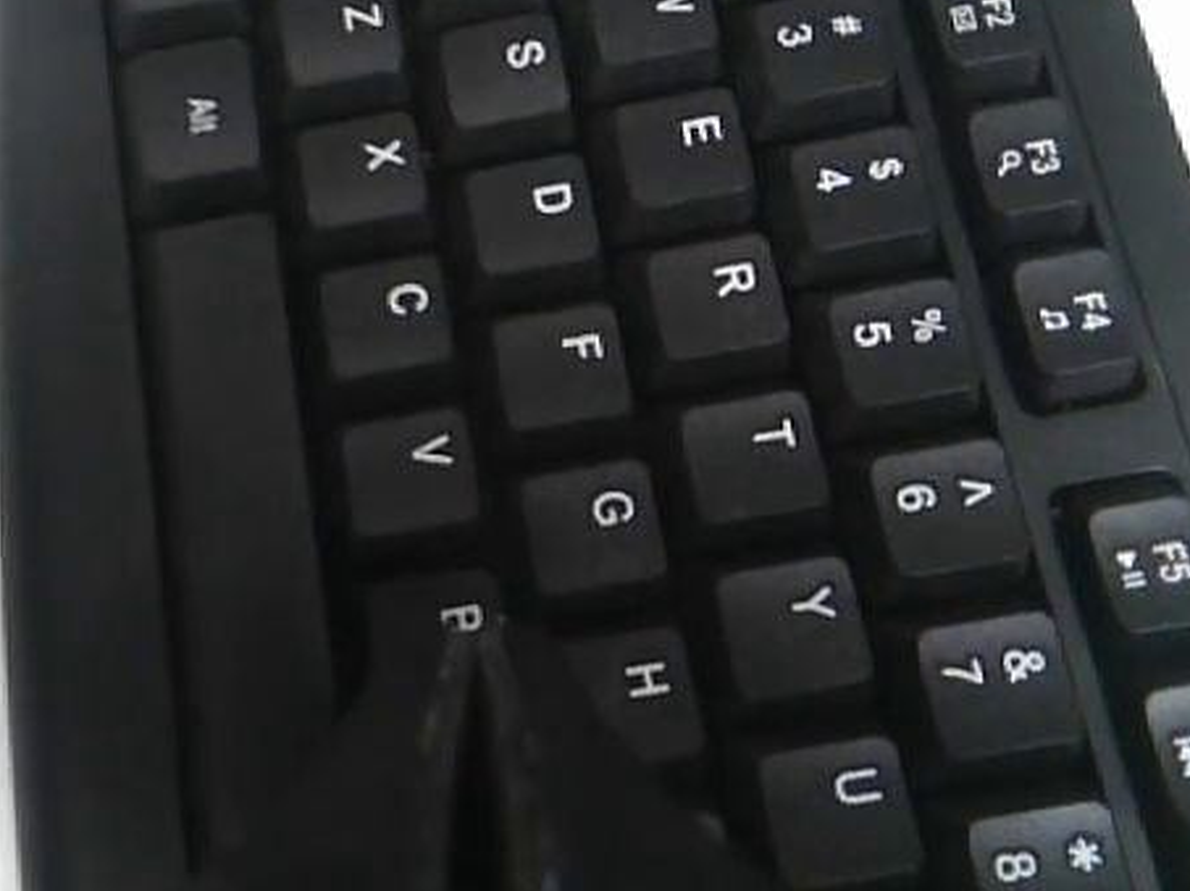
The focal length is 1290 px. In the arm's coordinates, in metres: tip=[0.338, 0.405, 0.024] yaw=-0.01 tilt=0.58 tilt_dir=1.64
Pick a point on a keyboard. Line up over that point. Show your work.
Keyboard: at (721, 316)
Spot straight below the gripper: (475, 774)
Offset right in the picture ~ 0.027 m
Offset up in the picture ~ 0.050 m
Picture right, in the arm's axes = (cos(yaw), sin(yaw)) = (cos(-0.01), sin(-0.01)) = (1.000, -0.010)
Picture up, in the arm's axes = (-sin(yaw), cos(yaw)) = (0.010, 1.000)
Move = offset right * picture right + offset up * picture up = 0.027 * (1.000, -0.010) + 0.050 * (0.010, 1.000) = (0.028, 0.050) m
New position = tip + move = (0.338, 0.405) + (0.028, 0.050) = (0.366, 0.455) m
Length of the move = sqrt(0.028**2 + 0.050**2) = 0.057 m
Lined up to begin with (within 0.02 m)? 0.057 >= 0.02, so no
